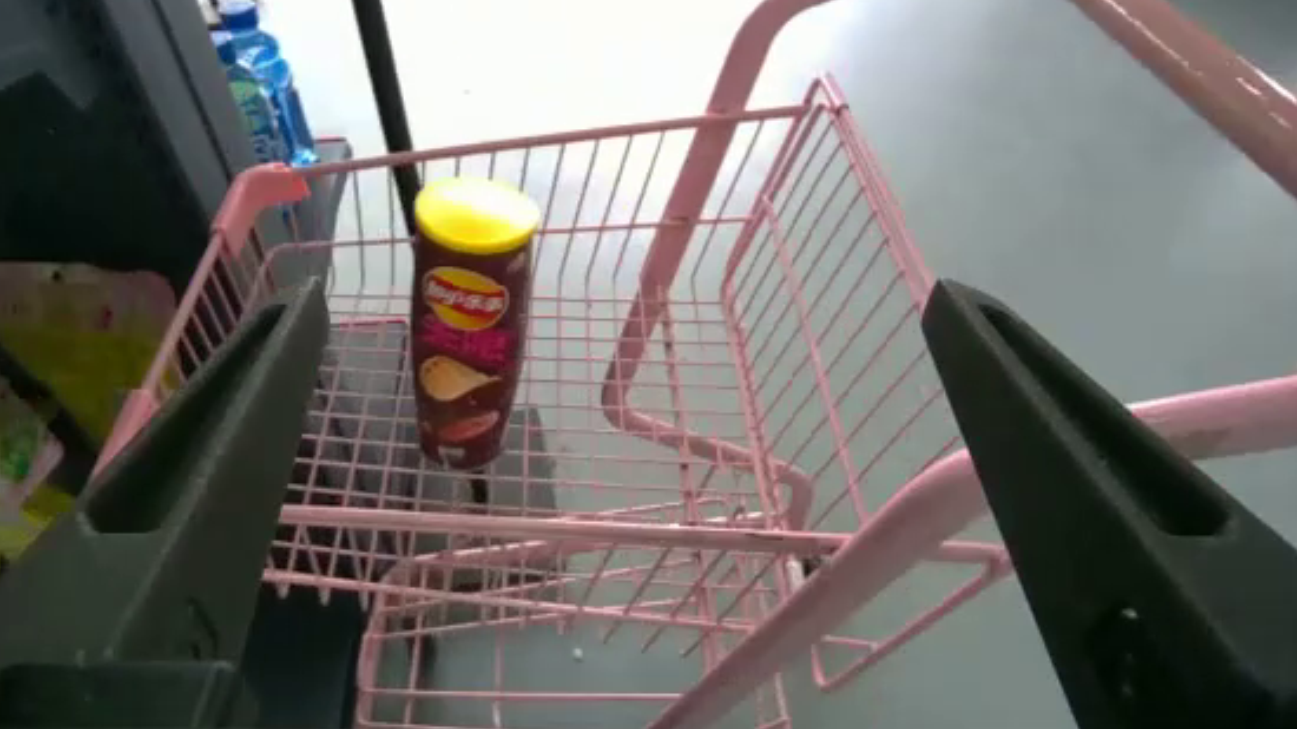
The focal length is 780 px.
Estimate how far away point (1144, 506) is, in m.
0.082
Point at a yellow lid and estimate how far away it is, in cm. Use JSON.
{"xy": [479, 206], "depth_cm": 39.1}
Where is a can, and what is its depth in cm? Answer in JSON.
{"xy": [453, 277], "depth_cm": 38.8}
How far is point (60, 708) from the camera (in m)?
0.060
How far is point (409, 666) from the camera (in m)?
0.853
